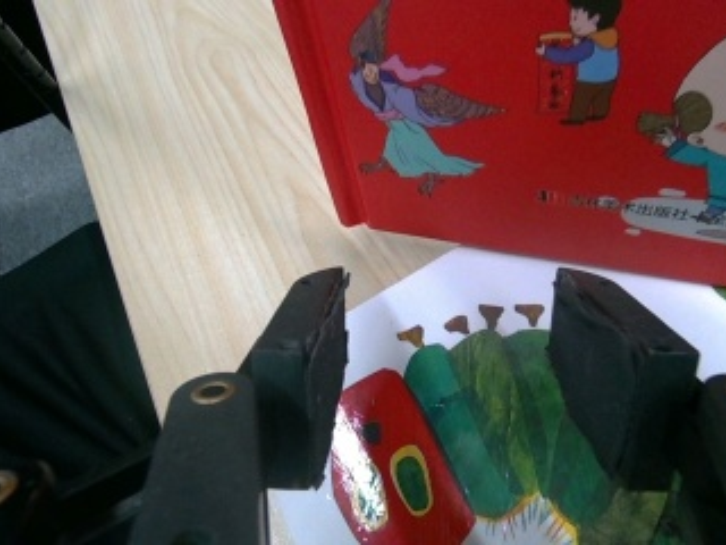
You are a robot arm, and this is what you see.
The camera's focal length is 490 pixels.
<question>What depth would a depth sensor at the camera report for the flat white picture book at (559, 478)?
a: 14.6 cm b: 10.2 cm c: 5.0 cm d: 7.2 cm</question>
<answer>b: 10.2 cm</answer>
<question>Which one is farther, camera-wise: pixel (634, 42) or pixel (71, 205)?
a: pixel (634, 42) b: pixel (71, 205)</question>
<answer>b: pixel (71, 205)</answer>
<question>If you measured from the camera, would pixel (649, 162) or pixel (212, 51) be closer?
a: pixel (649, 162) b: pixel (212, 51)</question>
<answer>a: pixel (649, 162)</answer>
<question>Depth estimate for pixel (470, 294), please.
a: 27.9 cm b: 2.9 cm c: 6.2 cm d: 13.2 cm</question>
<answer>d: 13.2 cm</answer>
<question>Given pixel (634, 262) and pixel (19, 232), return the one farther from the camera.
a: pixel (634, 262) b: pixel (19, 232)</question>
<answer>b: pixel (19, 232)</answer>
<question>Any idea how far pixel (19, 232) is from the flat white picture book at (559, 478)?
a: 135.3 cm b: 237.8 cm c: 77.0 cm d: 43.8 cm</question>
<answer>a: 135.3 cm</answer>
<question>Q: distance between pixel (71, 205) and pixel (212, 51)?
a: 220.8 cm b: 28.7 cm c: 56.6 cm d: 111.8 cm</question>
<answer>d: 111.8 cm</answer>
